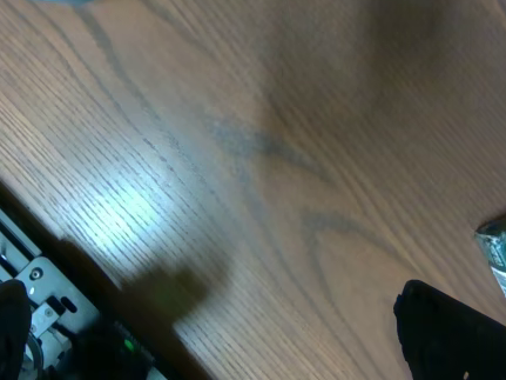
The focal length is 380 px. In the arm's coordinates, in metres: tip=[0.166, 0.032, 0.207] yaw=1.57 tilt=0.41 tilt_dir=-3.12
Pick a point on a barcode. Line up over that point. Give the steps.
Barcode: at (503, 278)
Where the gripper would land: (212, 195)
Gap right in the image ≈ 0.230 m
Gap up in the image ≈ -0.061 m
Image right, in the arm's axes = (cos(yaw), sin(yaw)) = (cos(1.57), sin(1.57)) = (0.001, 1.000)
Image up, in the arm's axes = (-sin(yaw), cos(yaw)) = (-1.000, 0.001)
Move = gap right × image right + gap up × image up = 0.230 × (0.001, 1.000) + (-0.061) × (-1.000, 0.001) = (0.061, 0.230) m
Goal = tip + move = (0.166, 0.032) + (0.061, 0.230) = (0.227, 0.262) m
Distance to move = √(0.061² + 0.230²) = 0.238 m
Lined up already (within 0.02 m)? 0.238 ≥ 0.02, so no
